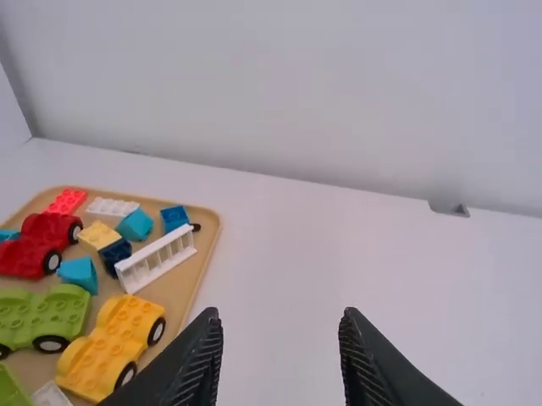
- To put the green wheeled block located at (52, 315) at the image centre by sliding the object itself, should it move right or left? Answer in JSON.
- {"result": "right"}
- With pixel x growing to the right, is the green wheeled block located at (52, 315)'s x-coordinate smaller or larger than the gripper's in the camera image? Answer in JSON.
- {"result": "smaller"}
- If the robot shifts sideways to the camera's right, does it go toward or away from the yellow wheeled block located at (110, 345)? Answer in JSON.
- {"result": "away from"}
